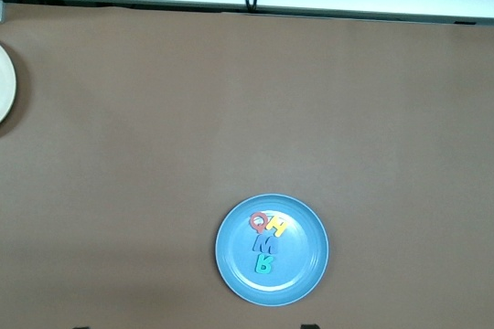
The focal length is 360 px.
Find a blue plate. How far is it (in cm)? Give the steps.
Position in the image: (272, 241)
Endpoints: (215, 249), (327, 249)
Span in the image = 327 - 215 = 112 px
Real span ≈ 19.7 cm
Distance = focal length · real span / span in the image = 360 · 19.7 / 112 = 63.3 cm
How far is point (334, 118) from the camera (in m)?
0.643
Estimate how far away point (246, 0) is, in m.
0.644
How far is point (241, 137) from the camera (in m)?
0.645
